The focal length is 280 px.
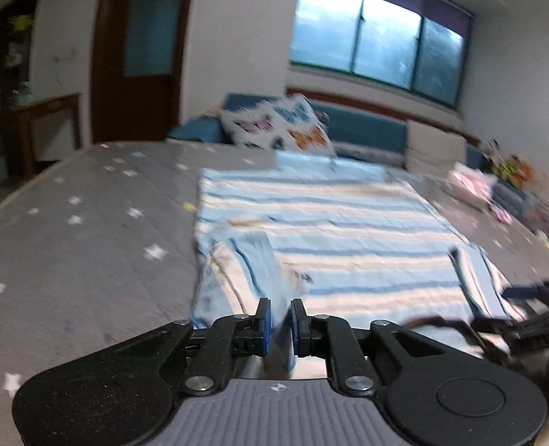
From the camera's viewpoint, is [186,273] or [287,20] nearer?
[186,273]

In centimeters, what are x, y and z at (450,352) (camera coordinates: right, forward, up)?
(5.2, 6.2, -3.8)

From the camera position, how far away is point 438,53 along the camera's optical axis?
7.276 ft

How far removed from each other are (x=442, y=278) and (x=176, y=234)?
0.324m

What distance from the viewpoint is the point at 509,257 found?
0.362 m

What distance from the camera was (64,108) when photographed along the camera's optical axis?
159.4 cm

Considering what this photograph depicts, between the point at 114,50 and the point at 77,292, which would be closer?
the point at 77,292

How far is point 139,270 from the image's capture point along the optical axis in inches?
9.64

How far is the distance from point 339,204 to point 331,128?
1.625 m

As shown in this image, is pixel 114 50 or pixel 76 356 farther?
pixel 114 50

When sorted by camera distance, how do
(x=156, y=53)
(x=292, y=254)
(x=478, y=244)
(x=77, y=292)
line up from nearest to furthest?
1. (x=77, y=292)
2. (x=292, y=254)
3. (x=478, y=244)
4. (x=156, y=53)

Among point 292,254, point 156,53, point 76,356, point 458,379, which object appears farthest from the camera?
point 156,53

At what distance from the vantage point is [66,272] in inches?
8.69

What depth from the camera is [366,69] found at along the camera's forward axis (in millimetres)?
2413

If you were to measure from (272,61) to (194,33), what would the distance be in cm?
64.3

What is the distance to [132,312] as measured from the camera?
0.654ft

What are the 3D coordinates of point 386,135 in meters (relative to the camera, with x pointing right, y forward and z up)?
(0.848, 1.903, 0.676)

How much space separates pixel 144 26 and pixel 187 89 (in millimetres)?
901

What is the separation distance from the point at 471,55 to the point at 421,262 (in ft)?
11.153

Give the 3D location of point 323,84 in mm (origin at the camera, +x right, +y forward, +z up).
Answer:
(451, 2291, 1301)

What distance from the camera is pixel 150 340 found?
7.8 cm

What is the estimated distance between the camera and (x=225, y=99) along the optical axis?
184.2 centimetres

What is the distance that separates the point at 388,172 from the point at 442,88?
279.0 centimetres
